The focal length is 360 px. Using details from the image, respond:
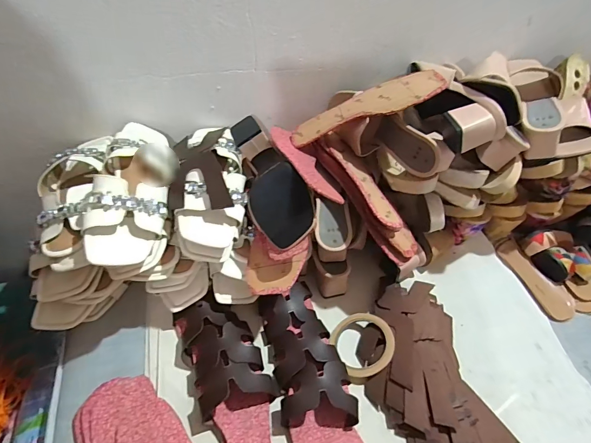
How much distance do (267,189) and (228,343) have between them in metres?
0.226

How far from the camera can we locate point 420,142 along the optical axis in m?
0.526

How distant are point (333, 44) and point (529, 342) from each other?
0.594 metres

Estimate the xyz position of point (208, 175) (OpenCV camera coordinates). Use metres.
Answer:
(-0.122, -0.064, 0.503)

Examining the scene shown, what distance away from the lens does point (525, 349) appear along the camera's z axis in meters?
0.592

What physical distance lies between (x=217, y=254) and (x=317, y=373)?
0.216 metres

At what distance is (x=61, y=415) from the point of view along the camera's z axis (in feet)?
1.577

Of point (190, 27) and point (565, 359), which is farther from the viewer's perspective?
point (565, 359)

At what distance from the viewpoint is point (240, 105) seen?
2.049ft

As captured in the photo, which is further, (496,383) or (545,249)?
(545,249)

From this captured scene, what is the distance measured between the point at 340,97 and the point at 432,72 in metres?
0.155

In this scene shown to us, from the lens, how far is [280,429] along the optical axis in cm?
49.1

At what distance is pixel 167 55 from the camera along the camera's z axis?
54.0 cm

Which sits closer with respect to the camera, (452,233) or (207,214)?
(207,214)

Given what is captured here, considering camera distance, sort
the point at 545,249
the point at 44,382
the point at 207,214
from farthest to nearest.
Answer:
the point at 545,249, the point at 44,382, the point at 207,214

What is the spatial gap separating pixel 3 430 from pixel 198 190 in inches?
19.89

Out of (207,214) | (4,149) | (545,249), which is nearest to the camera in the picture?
(207,214)

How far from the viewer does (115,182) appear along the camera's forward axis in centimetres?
45.4

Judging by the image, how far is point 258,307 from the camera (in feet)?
1.940

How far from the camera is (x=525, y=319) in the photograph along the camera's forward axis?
62.8 cm

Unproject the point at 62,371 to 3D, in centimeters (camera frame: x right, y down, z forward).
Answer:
(-33.7, 21.8, 51.8)

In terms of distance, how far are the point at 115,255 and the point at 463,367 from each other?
1.726 ft

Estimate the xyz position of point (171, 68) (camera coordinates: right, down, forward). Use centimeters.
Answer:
(-19.2, -23.7, 55.6)
